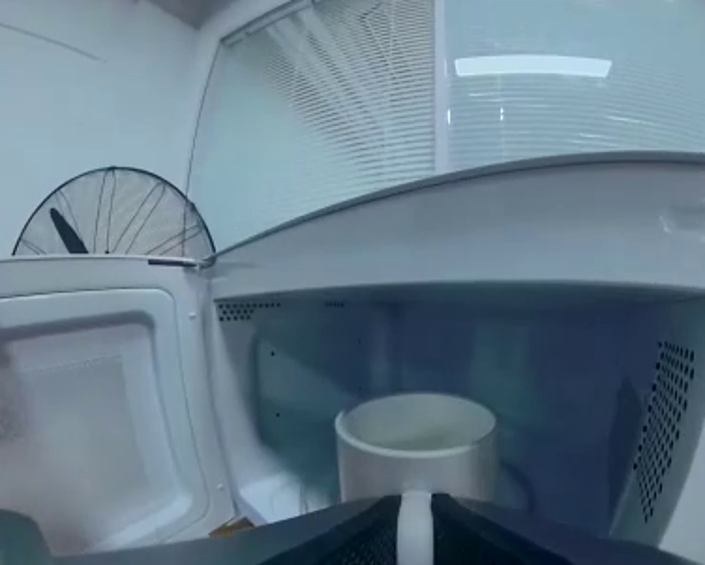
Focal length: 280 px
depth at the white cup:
14.0 centimetres
